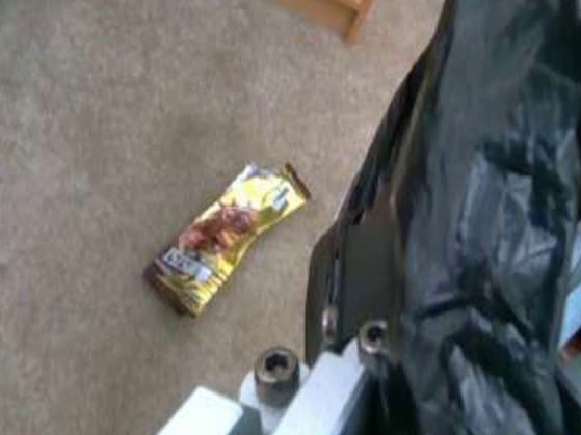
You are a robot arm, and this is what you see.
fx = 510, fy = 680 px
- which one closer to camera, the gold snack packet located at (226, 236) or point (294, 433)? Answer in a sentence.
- Checking the gold snack packet located at (226, 236) against point (294, 433), the one with less depth is point (294, 433).
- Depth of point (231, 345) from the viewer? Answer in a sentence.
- From the lens, point (231, 345) is about 593 millimeters away.
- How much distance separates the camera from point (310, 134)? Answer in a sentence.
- From where the picture was taken, point (310, 134) is about 727 millimeters away.
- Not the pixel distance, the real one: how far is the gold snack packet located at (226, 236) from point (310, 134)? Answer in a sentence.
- The gold snack packet located at (226, 236) and point (310, 134) are 185 millimeters apart.
